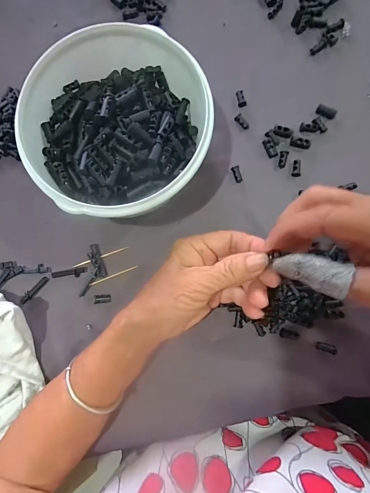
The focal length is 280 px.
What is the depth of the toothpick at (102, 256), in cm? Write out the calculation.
Endpoints: (72, 267), (128, 247)
Real size ≈ 6.2 cm
Size in the image = √((128 - 72)² + (267 - 247)²) = 59 px
Depth = focal length · real size / size in the image = 280 · 6.2 / 59 = 29.4 cm
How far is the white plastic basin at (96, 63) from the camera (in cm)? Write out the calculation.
Endpoints: (15, 119), (214, 119)
Real size ≈ 18.8 cm
Size in the image = 214 - 15 = 199 px
Depth = focal length · real size / size in the image = 280 · 18.8 / 199 = 26.5 cm
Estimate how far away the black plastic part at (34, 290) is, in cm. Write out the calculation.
Endpoints: (19, 304), (48, 277)
Real size ≈ 4.2 cm
Size in the image = √((48 - 19)² + (304 - 277)²) = 40 px
Depth = focal length · real size / size in the image = 280 · 4.2 / 40 = 29.4 cm
